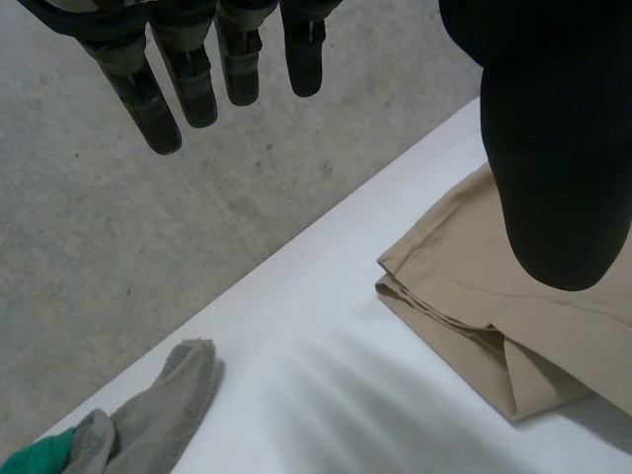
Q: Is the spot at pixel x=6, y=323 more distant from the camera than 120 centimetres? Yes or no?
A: no
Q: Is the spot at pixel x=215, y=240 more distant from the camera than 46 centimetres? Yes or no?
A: yes
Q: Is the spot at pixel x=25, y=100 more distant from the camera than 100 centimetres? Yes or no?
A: no
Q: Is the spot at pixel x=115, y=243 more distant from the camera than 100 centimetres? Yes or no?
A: no
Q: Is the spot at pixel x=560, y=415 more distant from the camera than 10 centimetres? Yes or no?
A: yes
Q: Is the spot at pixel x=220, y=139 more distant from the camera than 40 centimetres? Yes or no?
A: yes
